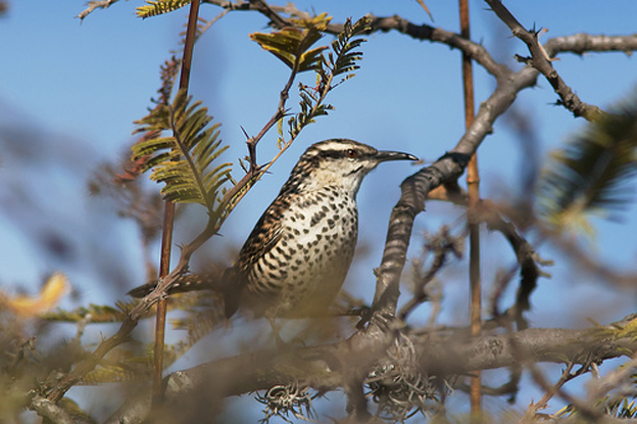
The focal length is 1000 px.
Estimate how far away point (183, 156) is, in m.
0.30
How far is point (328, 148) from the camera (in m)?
0.59
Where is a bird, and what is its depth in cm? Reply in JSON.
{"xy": [298, 237], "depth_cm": 51.5}
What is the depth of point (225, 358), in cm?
26.4
